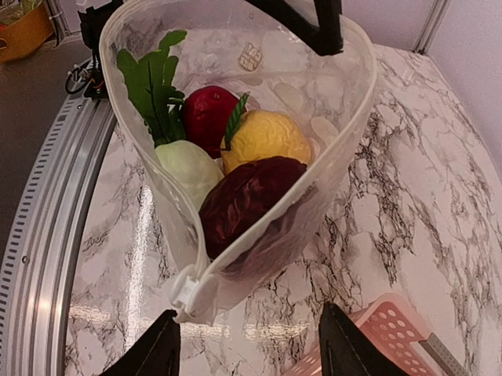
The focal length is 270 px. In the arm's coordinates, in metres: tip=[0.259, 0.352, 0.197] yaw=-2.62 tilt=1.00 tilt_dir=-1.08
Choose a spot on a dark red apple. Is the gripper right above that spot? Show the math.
Dark red apple: at (208, 107)
Spot straight below the gripper: (237, 330)
Gap right in the image ≈ -0.028 m
Gap up in the image ≈ 0.166 m
Image right, in the arm's axes = (cos(yaw), sin(yaw)) = (cos(-2.62), sin(-2.62)) = (-0.867, -0.498)
Image up, in the arm's axes = (-sin(yaw), cos(yaw)) = (0.498, -0.867)
Move = gap right * image right + gap up * image up = -0.028 * (-0.867, -0.498) + 0.166 * (0.498, -0.867) = (0.107, -0.130) m
Goal = tip + move = (0.259, 0.352) + (0.107, -0.130) = (0.366, 0.222) m
Distance to move = sqrt(0.107^2 + (-0.130)^2) = 0.168 m
Lined up (within 0.02 m)? 0.168 >= 0.02, so no
